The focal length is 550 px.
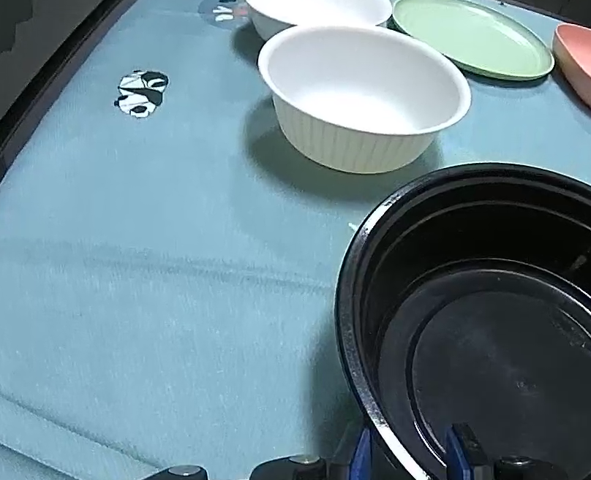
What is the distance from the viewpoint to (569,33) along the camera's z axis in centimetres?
45.5

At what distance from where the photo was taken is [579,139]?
373 mm

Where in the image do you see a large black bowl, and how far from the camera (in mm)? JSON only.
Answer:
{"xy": [529, 345], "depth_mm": 214}

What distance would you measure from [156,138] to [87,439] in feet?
0.591

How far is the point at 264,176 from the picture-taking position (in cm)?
30.0

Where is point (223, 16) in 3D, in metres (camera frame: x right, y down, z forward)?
(-0.065, -0.184, 0.425)

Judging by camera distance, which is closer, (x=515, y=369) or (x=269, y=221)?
(x=515, y=369)

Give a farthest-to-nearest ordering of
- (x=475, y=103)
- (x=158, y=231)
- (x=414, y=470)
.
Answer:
(x=475, y=103), (x=158, y=231), (x=414, y=470)

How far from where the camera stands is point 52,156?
0.973ft

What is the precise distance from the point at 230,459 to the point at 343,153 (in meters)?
0.160

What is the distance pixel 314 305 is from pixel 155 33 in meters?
0.272

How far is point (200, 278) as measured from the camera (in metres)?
0.249

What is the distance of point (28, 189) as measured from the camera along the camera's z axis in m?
0.278

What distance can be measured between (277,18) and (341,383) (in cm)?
23.9

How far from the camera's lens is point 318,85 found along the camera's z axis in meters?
0.336

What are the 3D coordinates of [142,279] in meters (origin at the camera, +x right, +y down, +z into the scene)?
(-0.071, 0.016, 0.245)

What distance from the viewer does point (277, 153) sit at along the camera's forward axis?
0.313 m

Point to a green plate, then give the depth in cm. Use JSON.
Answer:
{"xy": [471, 39], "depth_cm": 45.0}

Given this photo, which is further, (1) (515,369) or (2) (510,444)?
(1) (515,369)
